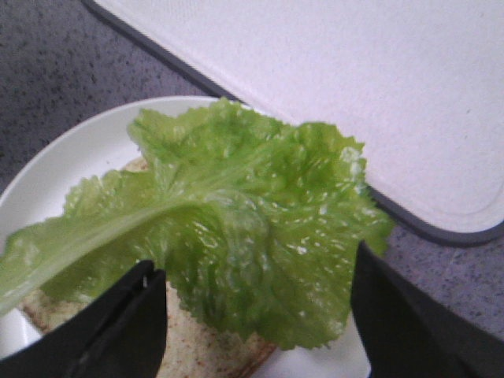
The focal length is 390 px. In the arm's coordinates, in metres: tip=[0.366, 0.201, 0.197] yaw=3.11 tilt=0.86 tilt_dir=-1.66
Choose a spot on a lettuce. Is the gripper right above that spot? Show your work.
Lettuce: pixel (235, 221)
Spot straight below the gripper: (253, 310)
Offset right in the image ≈ -0.007 m
Offset up in the image ≈ 0.034 m
Image right, in the arm's axes = (cos(yaw), sin(yaw)) = (cos(3.11), sin(3.11)) = (-1.000, 0.032)
Image up, in the arm's axes = (-sin(yaw), cos(yaw)) = (-0.032, -1.000)
Move = offset right × image right + offset up × image up = -0.007 × (-1.000, 0.032) + 0.034 × (-0.032, -1.000) = (0.006, -0.034) m
New position = tip + move = (0.366, 0.201) + (0.006, -0.034) = (0.372, 0.167) m
Length of the move = √(0.006² + (-0.034)²) = 0.035 m
Lined up (within 0.02 m)? 0.035 ≥ 0.02, so no
